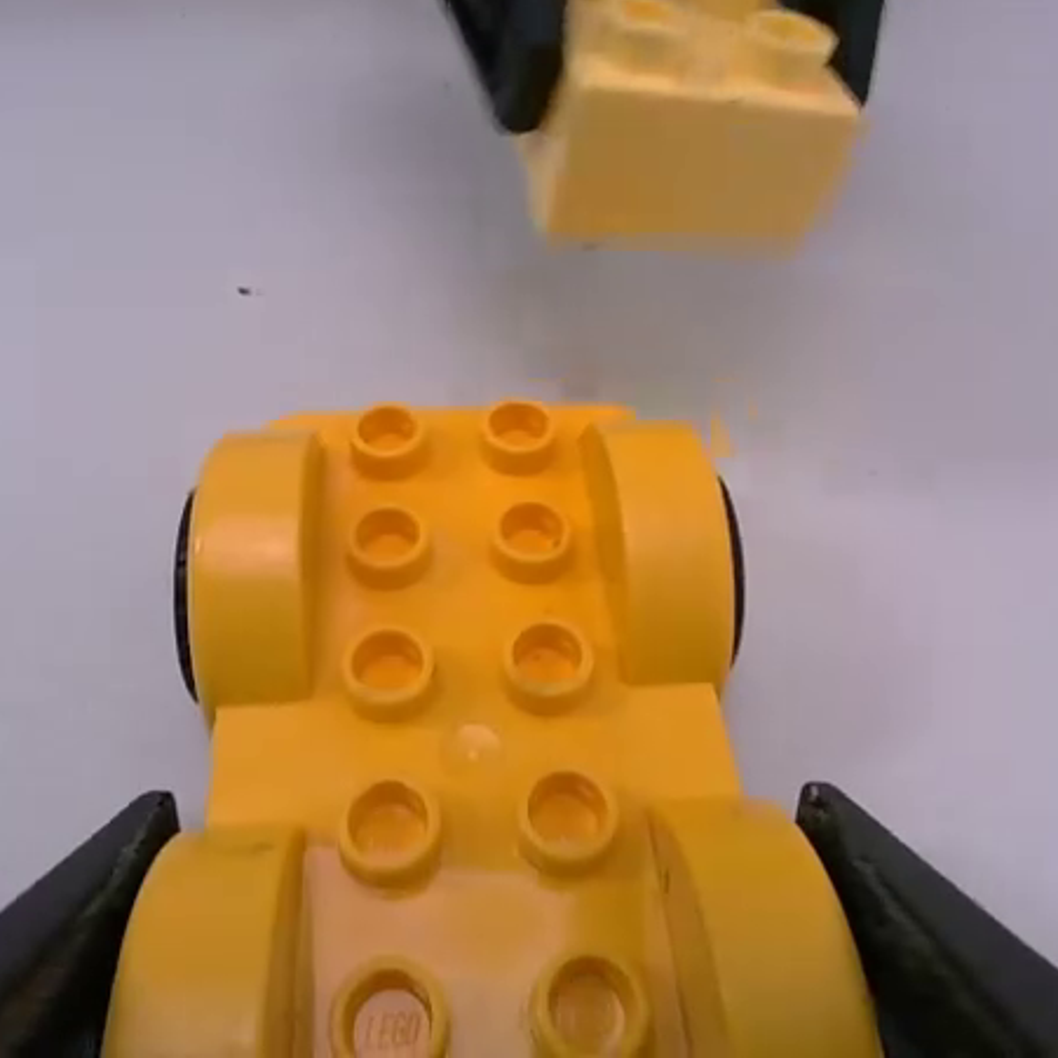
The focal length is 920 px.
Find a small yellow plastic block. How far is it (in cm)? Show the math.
Location: (702, 120)
Endpoints: (561, 83), (858, 127)
Span in pixels = √((858 − 561)² + (127 − 83)²) = 300 px
Real span ≈ 3.3 cm
Depth = focal length × real span / span in pixels = 920 × 3.3 / 300 = 10.1 cm
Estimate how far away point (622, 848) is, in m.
0.084
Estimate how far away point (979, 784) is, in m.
0.111
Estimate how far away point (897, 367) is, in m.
0.158
